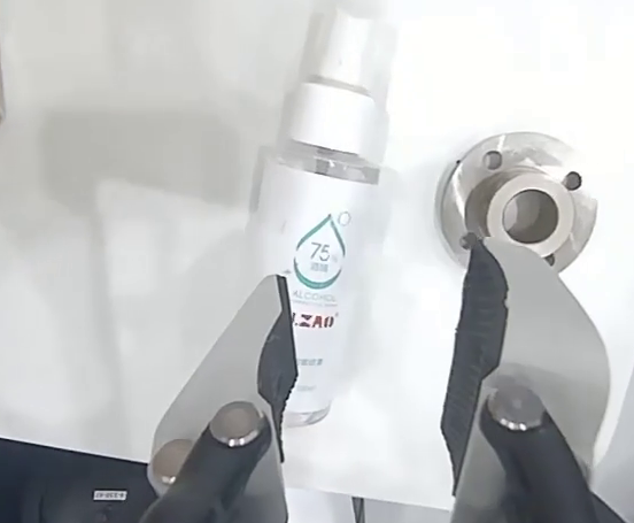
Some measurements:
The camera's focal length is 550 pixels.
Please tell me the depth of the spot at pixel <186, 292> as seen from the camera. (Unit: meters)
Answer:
about 0.24 meters
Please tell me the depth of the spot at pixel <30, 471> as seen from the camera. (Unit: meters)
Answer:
about 0.69 meters
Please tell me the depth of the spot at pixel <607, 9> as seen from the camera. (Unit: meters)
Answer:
about 0.19 meters
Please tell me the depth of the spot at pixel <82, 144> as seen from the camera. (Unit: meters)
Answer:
about 0.23 meters
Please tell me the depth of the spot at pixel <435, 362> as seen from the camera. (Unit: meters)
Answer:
about 0.22 meters
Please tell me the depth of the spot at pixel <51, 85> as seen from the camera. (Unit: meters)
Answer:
about 0.23 meters
